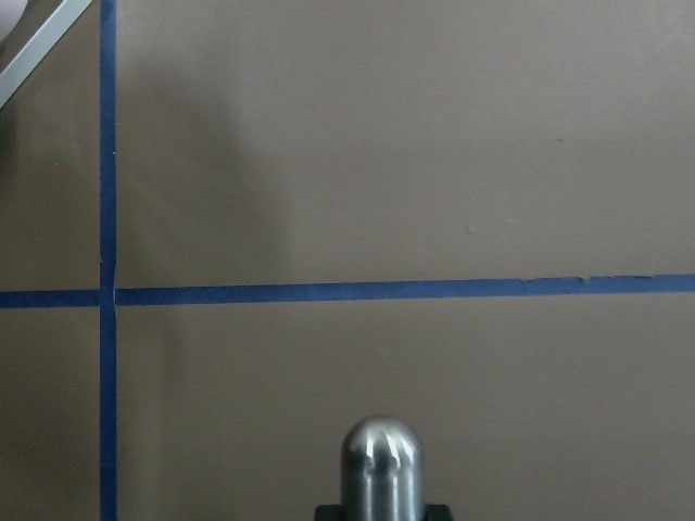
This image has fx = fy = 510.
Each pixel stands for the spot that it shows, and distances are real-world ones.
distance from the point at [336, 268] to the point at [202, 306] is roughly 7.9 centimetres
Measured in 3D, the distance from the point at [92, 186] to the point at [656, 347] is 32.9 centimetres.
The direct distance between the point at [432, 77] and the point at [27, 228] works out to 25.1 centimetres.
